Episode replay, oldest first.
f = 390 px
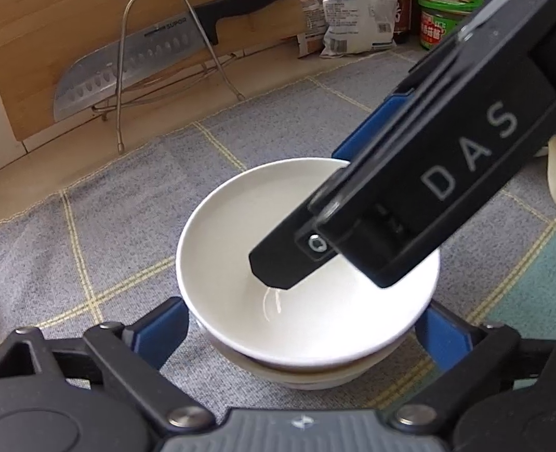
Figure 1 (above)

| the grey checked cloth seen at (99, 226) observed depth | 0.289 m |
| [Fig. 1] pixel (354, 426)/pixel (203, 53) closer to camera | pixel (354, 426) |
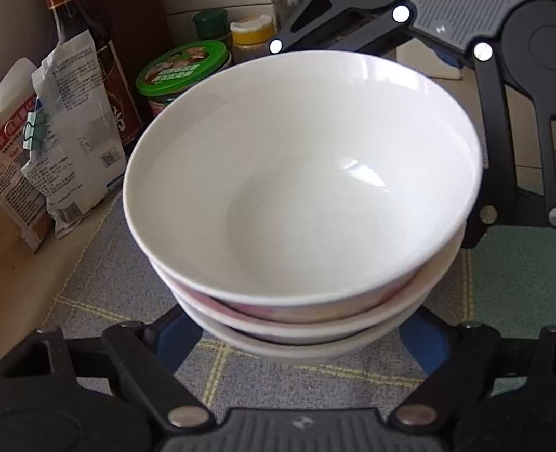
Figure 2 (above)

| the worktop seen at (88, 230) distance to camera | 0.336 m |
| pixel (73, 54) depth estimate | 0.288 m |
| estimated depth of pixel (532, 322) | 0.209 m |
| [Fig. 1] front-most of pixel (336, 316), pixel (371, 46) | pixel (336, 316) |
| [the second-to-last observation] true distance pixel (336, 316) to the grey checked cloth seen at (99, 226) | 0.213 m |
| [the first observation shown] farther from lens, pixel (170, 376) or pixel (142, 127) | pixel (142, 127) |
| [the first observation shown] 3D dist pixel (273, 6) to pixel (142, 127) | 0.199 m |
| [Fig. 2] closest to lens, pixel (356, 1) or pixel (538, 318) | pixel (356, 1) |
